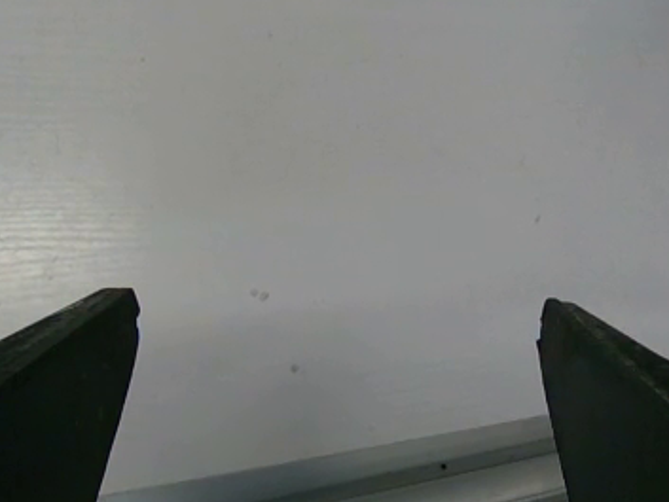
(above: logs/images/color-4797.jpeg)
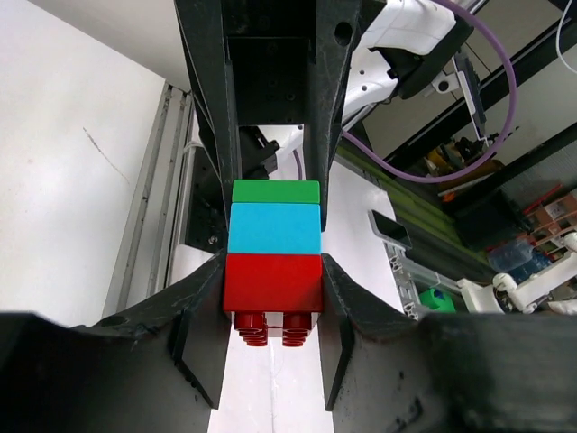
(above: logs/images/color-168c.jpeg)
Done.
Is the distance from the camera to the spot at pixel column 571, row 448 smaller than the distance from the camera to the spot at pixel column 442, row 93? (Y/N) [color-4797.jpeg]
Y
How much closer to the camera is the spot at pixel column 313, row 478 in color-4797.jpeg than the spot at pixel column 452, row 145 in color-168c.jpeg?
171.3 inches
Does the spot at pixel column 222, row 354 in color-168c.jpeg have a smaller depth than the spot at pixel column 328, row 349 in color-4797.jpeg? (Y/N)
Y
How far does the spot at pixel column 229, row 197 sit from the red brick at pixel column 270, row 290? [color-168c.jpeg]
1.9 inches
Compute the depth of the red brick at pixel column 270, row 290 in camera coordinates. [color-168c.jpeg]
4.5 inches
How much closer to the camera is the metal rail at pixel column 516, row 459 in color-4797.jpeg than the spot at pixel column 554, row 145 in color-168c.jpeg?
126.8 inches
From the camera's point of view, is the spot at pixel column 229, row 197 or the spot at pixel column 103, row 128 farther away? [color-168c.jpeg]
The spot at pixel column 103, row 128
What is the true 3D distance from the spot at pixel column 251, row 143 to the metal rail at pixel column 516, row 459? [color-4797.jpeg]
9.0 inches
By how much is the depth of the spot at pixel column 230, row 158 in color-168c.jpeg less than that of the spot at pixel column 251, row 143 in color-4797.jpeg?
8.9 inches
